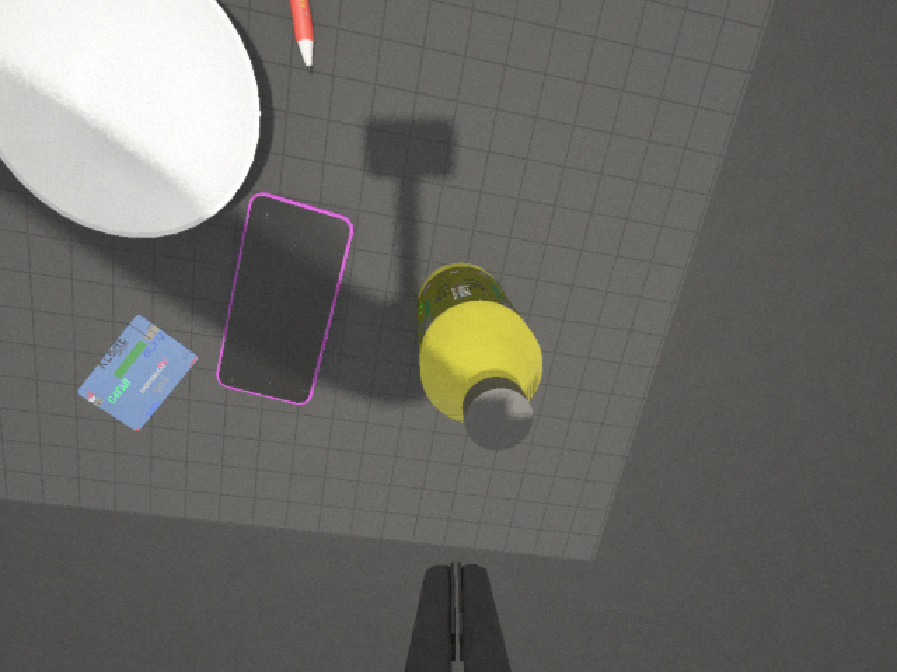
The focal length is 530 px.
Quick one: lateral offset from the jaws to the bowl at (126, 109)? Reply in plain English.
Answer: It comes to 21.6 cm to the left.
Looking down the gripper's axis, how far ahead of the tips is the phone at (283, 297)? Reply in plain English.
Answer: 28.0 cm more.
Distance the end effector must still advance to draw even with the bowl at (126, 109)? Reply in plain English.
Answer: 29.3 cm forward.
Looking at the image, is the bottle at (477, 356) situated on the gripper's left or right? Reply in plain English.
Answer: It's right for the bottle at (477, 356).
